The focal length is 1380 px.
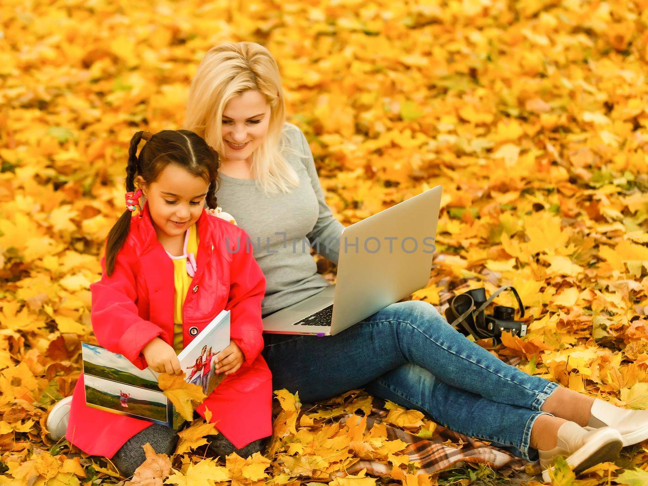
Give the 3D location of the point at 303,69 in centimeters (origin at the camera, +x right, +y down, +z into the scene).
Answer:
(-15, -126, 1005)

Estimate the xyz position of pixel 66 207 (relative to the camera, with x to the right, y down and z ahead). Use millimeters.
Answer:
(-1327, -186, 7122)

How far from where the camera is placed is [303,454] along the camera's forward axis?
13.9ft

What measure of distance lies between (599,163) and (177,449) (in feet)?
13.1

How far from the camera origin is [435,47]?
10.3m

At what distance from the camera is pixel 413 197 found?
4382 millimetres

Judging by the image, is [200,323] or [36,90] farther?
[36,90]

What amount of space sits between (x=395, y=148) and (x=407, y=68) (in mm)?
1939

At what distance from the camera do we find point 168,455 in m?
4.24

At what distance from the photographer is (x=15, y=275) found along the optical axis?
644cm

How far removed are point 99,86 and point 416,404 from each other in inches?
222

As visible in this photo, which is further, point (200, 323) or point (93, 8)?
point (93, 8)

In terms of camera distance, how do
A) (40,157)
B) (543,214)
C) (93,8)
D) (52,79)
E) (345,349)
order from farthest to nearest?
(93,8) → (52,79) → (40,157) → (543,214) → (345,349)

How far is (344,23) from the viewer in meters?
11.0

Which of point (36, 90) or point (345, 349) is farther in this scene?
point (36, 90)

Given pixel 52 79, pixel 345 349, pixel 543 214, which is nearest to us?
pixel 345 349

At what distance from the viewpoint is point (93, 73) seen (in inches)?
391

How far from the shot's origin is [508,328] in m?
5.18

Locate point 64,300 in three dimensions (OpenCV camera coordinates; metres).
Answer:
(-1.12, 0.25, 5.98)

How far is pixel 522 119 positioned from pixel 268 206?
13.4 feet

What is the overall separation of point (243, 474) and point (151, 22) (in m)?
8.06

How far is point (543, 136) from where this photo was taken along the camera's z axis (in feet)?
26.6

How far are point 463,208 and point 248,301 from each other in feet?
9.32
